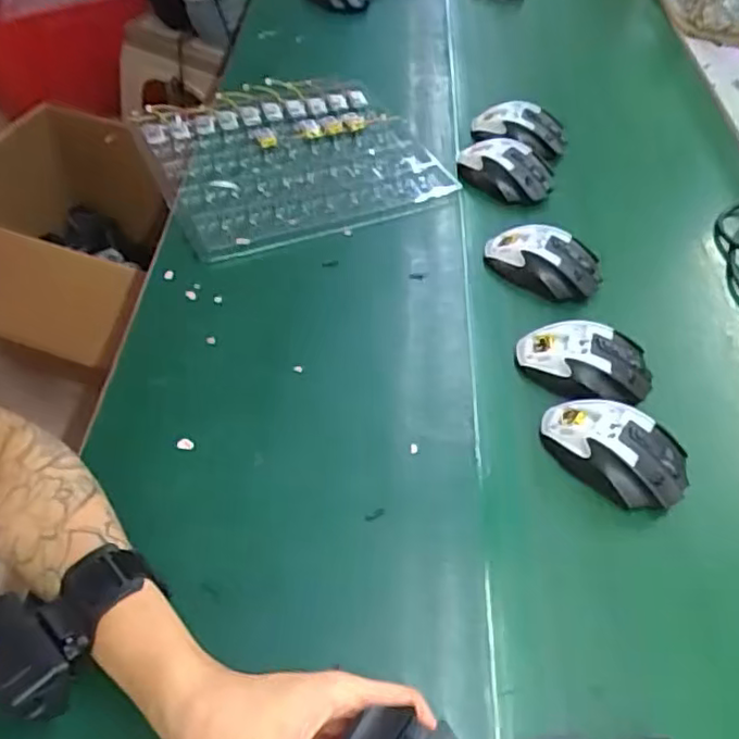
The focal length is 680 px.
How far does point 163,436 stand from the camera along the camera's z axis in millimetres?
518

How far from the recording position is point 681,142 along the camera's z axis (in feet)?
3.773

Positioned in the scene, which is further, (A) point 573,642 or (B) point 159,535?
(A) point 573,642

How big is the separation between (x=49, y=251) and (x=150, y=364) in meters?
0.726

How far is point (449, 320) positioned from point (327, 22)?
639mm

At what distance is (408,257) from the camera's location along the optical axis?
676 mm

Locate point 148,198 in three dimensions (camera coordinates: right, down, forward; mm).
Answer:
(-469, -363, 1440)

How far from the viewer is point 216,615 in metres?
0.438

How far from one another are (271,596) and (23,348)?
0.833 meters

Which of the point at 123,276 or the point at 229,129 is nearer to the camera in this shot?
the point at 229,129

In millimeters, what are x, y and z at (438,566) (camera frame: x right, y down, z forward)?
(48, 138, 474)

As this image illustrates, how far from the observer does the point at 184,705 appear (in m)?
0.322

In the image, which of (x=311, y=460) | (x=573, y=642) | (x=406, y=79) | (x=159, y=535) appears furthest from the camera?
(x=406, y=79)

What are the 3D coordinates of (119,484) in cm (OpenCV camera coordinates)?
(-17.9, 8.2, 48.6)

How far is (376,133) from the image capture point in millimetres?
827

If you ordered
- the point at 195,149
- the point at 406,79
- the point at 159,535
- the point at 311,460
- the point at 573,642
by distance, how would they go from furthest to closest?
1. the point at 406,79
2. the point at 573,642
3. the point at 195,149
4. the point at 311,460
5. the point at 159,535

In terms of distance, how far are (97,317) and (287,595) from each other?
89.2 centimetres

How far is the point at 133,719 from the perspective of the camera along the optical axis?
0.378 m

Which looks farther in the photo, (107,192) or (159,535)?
(107,192)

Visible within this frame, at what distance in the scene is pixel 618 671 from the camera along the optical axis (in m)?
0.833

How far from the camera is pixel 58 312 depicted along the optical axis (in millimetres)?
1204

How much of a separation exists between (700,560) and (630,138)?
794mm

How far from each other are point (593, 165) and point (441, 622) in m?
1.071
